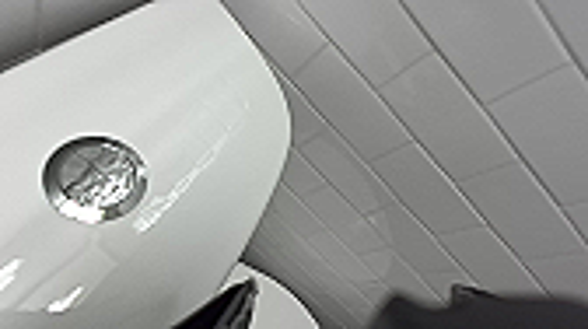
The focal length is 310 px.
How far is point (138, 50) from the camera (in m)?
0.256
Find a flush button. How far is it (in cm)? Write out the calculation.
Location: (96, 176)
Edge pixels: (94, 138), (94, 222)
Size in pixels = 222 − 138 = 84 px
Real size ≈ 5.8 cm
Distance from the camera = focal length × real size ÷ size in pixels = 310 × 5.8 ÷ 84 = 21.4 cm
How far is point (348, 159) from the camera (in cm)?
45.3
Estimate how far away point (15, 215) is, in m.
0.177
